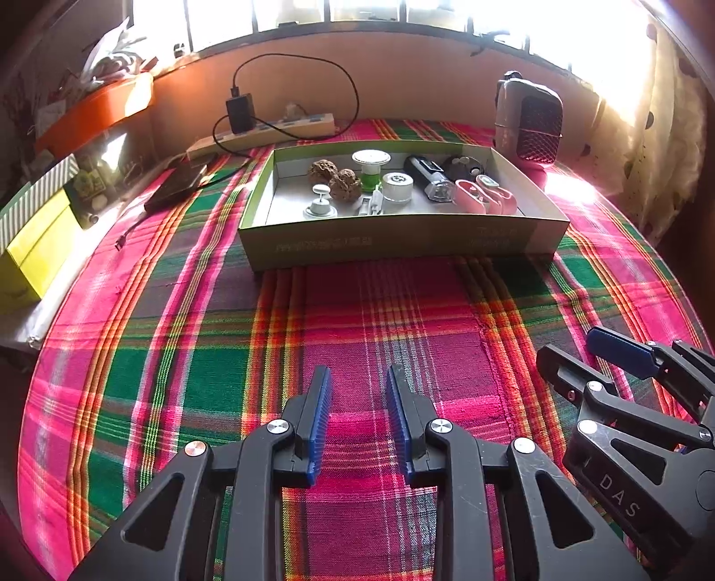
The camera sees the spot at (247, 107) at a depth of 332 millimetres.
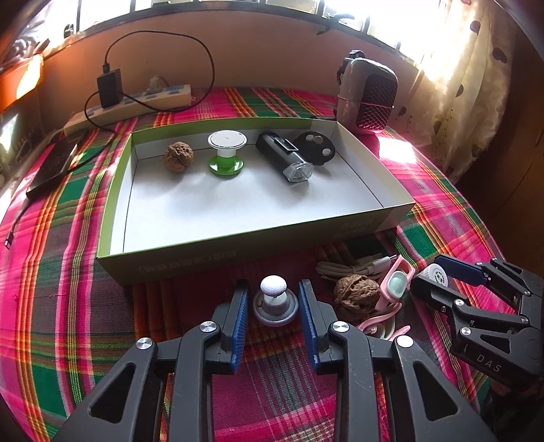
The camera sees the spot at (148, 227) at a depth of 142 millimetres.
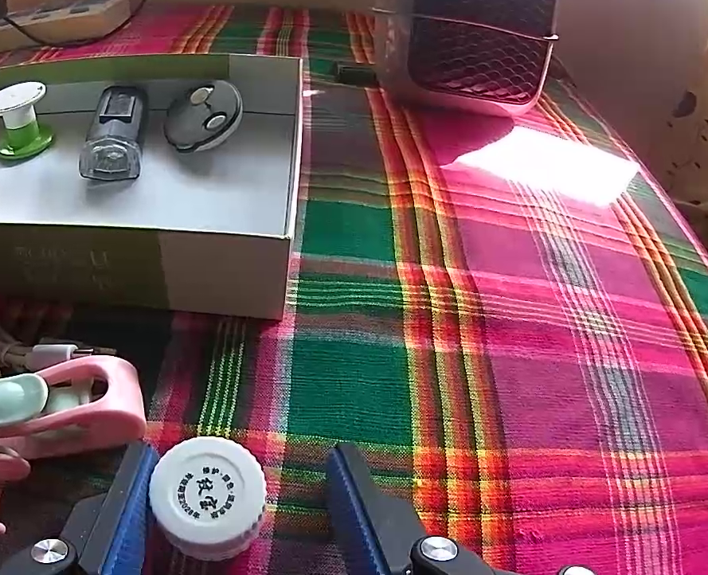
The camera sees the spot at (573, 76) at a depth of 499 millimetres.
